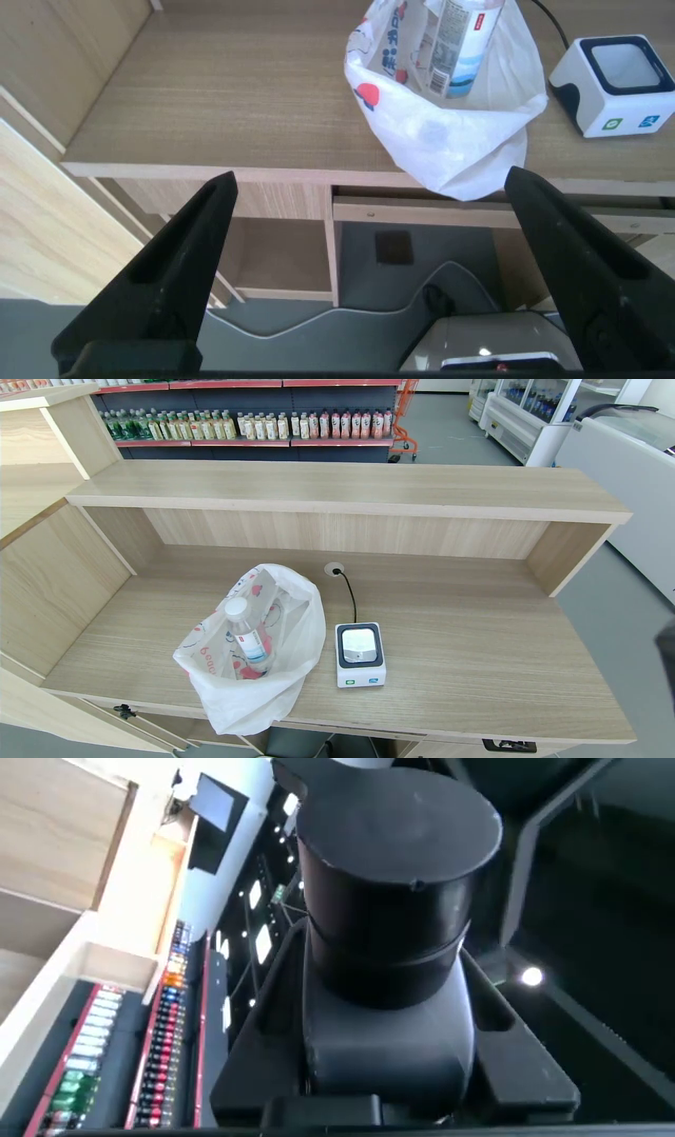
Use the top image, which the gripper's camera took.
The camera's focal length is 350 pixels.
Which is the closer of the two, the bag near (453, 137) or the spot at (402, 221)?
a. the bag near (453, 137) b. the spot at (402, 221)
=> a
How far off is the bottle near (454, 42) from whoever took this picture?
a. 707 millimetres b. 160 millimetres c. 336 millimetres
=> c
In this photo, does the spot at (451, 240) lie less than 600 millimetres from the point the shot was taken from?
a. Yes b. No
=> b
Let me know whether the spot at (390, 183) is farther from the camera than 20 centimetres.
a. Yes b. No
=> a
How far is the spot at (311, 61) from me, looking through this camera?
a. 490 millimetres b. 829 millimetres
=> a
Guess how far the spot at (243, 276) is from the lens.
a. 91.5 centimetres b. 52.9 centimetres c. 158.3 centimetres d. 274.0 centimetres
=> a
